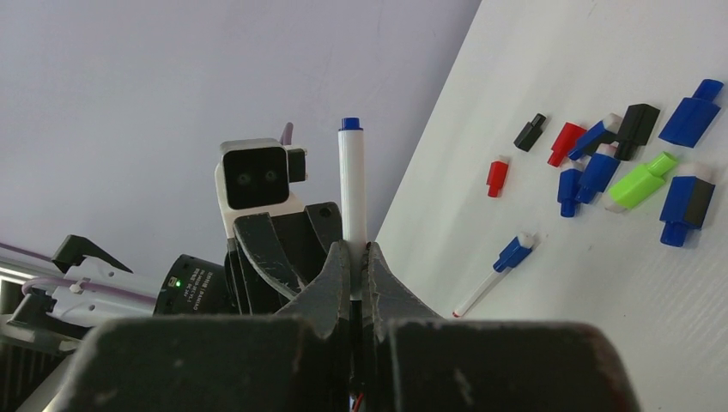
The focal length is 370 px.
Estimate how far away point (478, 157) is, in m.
0.43
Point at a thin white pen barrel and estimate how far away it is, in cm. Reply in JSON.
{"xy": [349, 135], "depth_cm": 11.9}
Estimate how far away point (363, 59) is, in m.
0.66
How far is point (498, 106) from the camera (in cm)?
42.3
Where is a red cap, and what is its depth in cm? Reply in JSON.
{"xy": [572, 132], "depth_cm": 27.3}
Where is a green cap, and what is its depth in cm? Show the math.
Position in the image: (643, 180)
Endpoints: (632, 171), (650, 194)
Span in pixels = sqrt((650 - 632)^2 + (194 - 171)^2) = 29 px
Actual span: about 1.6 cm
Distance = focal length * actual span / span in pixels = 370 * 1.6 / 29 = 20.4 cm
